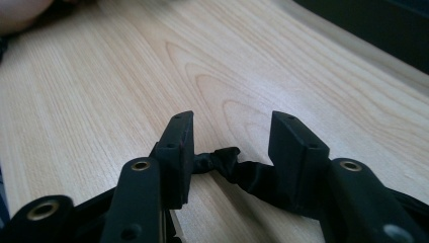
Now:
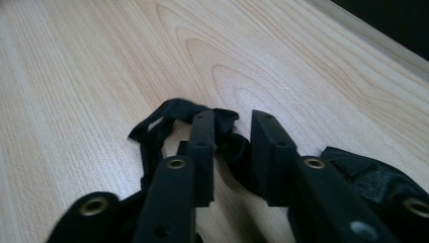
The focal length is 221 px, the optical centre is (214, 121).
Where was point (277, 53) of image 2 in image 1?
[286, 84]
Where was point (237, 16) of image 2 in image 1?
[243, 49]
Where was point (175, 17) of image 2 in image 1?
[184, 54]
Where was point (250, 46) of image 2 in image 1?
[258, 78]
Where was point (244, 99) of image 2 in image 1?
[256, 135]
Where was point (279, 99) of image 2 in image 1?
hidden
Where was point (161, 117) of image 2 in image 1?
hidden
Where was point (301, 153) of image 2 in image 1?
hidden
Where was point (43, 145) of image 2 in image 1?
[67, 189]
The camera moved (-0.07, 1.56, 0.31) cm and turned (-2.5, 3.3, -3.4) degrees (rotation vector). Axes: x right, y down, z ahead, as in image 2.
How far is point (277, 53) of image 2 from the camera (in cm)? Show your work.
Match in image 1: (286, 84)
Lens distortion: small
Without the rotation = (286, 84) rotated by (2.5, -3.3, 3.4) degrees = (275, 79)
Disparity in y = 79 - 53 = 26 px
Pixels from centre = 79 - 121 = -42 px
Depth = (focal length * move down - pixels from centre * move ahead) / disparity = (221 * 1.56 - (-42) * 0.31) / 26 = (344.76 - (-13.02)) / 26 = 357.78 / 26 = 13.8 cm
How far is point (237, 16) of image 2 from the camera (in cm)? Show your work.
Match in image 1: (243, 49)
Lens distortion: small
Without the rotation = (243, 49) rotated by (2.5, -3.3, 3.4) degrees = (235, 40)
Disparity in y = 40 - 16 = 24 px
Pixels from centre = 40 - 121 = -81 px
Depth = (focal length * move down - pixels from centre * move ahead) / disparity = (221 * 1.56 - (-81) * 0.31) / 24 = (344.76 - (-25.11)) / 24 = 369.87 / 24 = 15.4 cm
